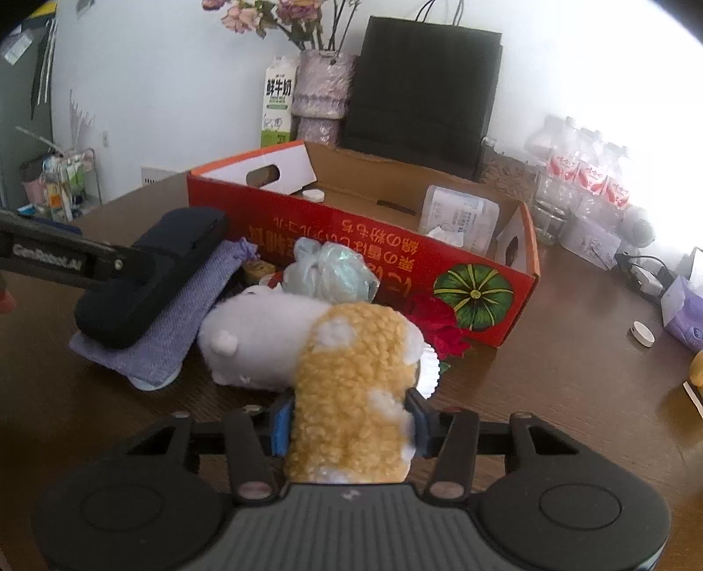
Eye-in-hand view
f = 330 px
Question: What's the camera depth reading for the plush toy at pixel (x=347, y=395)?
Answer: 115 millimetres

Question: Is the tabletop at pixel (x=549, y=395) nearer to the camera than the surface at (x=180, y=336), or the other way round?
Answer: the surface at (x=180, y=336)

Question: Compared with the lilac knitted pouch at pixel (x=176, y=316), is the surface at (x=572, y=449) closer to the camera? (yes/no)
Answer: yes

